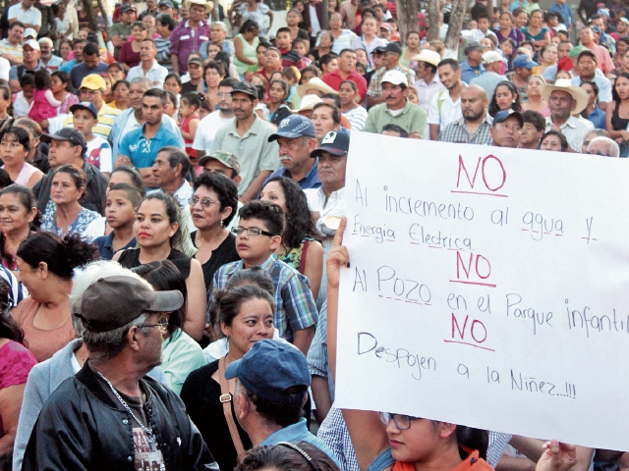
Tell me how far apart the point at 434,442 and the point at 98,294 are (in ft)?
3.94

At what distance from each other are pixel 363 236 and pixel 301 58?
42.0 feet

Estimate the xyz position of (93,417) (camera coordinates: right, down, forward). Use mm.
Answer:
(-686, 567, 2859)

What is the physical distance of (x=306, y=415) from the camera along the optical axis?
4195 mm

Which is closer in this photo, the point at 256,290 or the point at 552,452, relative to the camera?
the point at 552,452

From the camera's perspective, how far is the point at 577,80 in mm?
13219

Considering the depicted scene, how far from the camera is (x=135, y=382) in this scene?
306 cm

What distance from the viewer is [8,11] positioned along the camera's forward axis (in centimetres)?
1775

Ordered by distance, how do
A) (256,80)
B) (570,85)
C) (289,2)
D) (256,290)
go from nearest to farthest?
(256,290) < (570,85) < (256,80) < (289,2)

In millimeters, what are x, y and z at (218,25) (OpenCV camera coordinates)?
(-1614, -3551, 15492)

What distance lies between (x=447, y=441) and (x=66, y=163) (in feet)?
19.5

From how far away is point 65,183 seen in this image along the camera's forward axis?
6930 millimetres

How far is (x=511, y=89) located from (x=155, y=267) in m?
7.26

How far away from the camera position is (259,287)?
454cm

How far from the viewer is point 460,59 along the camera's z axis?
18.2 m

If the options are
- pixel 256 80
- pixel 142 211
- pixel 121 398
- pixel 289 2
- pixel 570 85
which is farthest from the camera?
pixel 289 2

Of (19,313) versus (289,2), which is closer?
(19,313)

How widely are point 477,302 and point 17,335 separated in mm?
2202

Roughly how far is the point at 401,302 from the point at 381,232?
258mm

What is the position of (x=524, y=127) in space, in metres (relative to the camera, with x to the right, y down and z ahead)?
(2.07, -1.07, 9.09)

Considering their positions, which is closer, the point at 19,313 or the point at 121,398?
the point at 121,398

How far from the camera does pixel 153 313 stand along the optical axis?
3.07 m

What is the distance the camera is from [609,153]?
8023 mm
